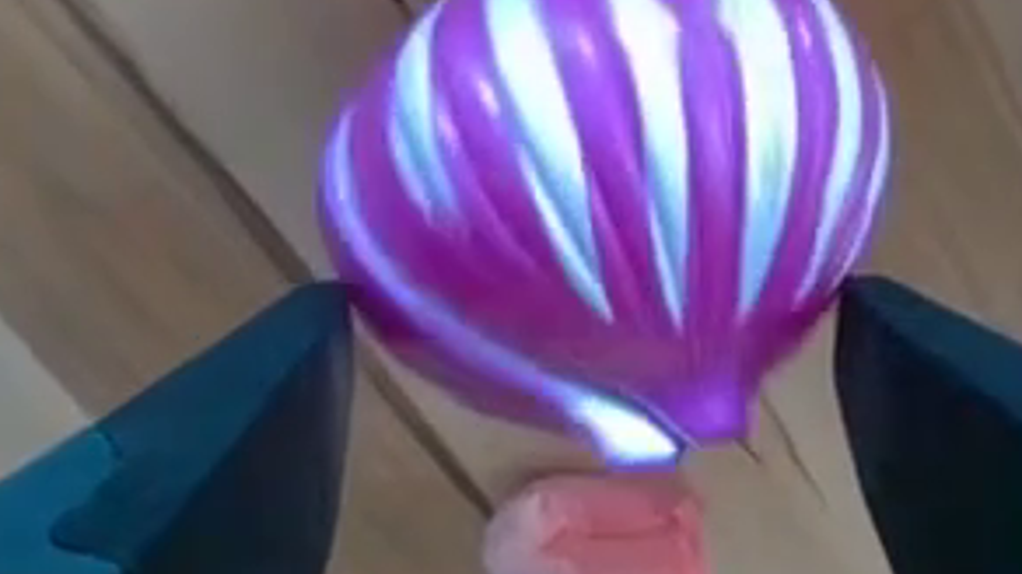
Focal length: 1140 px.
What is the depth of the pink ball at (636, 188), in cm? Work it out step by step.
Physical size ≈ 4.4 cm
Edge pixels: (408, 36), (821, 312)
Apparent size = √((821 − 408)² + (312 − 36)²) = 497 px
Depth = focal length × physical size / apparent size = 1140 × 4.4 / 497 = 10.1 cm
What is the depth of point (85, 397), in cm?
16.3
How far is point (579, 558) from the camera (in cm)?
14.3
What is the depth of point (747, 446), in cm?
15.6
